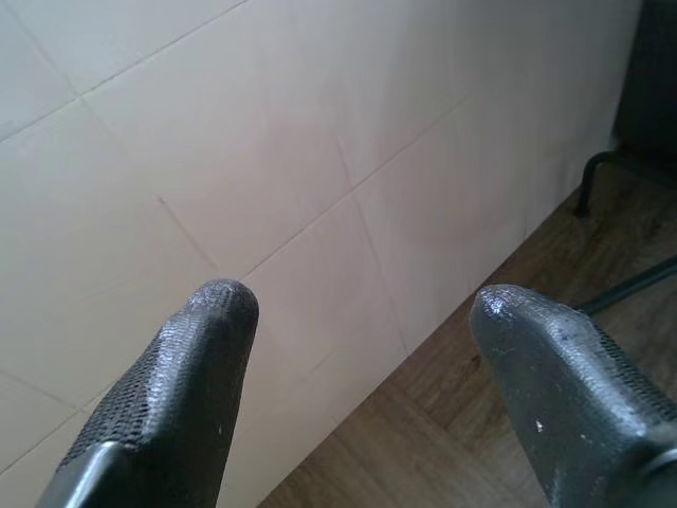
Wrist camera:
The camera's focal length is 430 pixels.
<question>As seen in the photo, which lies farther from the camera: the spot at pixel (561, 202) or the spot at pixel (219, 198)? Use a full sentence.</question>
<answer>Seen from the camera, of the spot at pixel (561, 202) and the spot at pixel (219, 198) the further one is the spot at pixel (561, 202).</answer>
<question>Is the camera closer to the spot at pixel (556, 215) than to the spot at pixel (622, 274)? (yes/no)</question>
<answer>No</answer>
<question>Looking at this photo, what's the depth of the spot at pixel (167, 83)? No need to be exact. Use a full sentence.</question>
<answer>The camera sees the spot at pixel (167, 83) at a depth of 36 cm.</answer>
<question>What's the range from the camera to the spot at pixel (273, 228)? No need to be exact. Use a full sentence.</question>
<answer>The spot at pixel (273, 228) is at a depth of 50 cm.</answer>
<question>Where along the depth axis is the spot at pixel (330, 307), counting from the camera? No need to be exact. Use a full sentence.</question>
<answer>From where the picture was taken, the spot at pixel (330, 307) is about 64 cm away.</answer>
